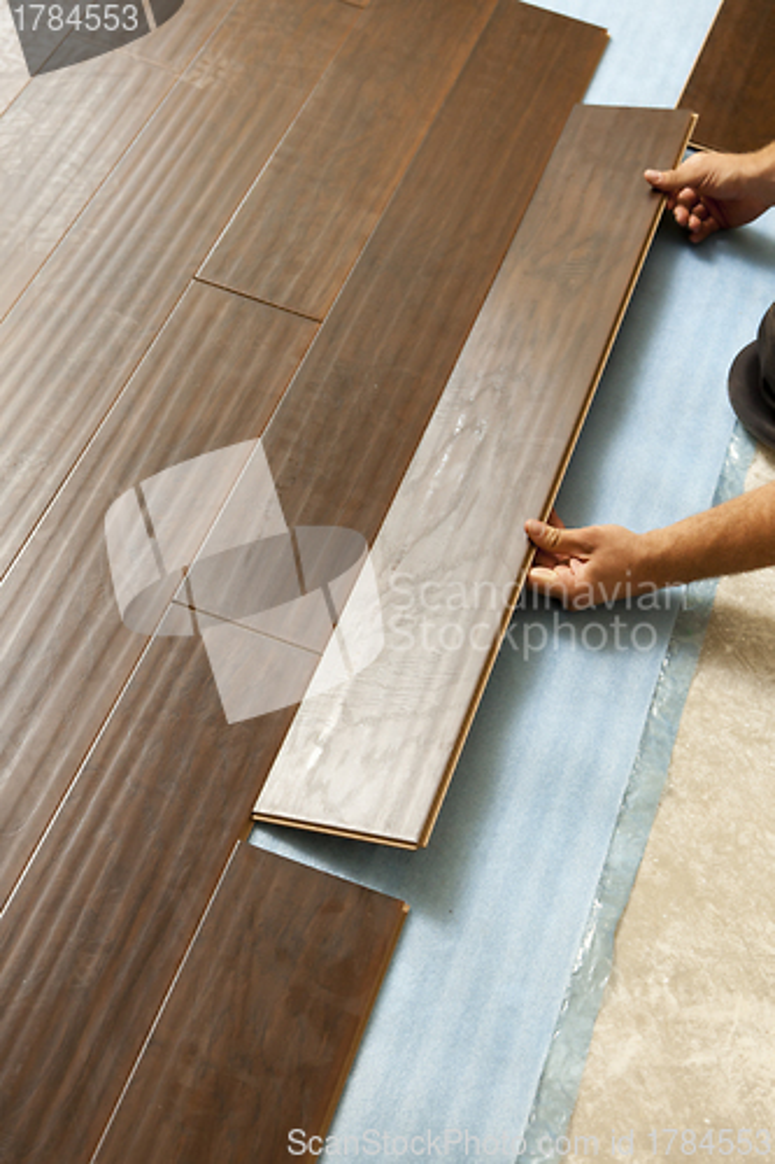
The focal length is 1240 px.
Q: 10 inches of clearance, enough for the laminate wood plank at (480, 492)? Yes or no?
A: yes
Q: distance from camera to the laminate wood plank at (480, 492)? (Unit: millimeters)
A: 1222
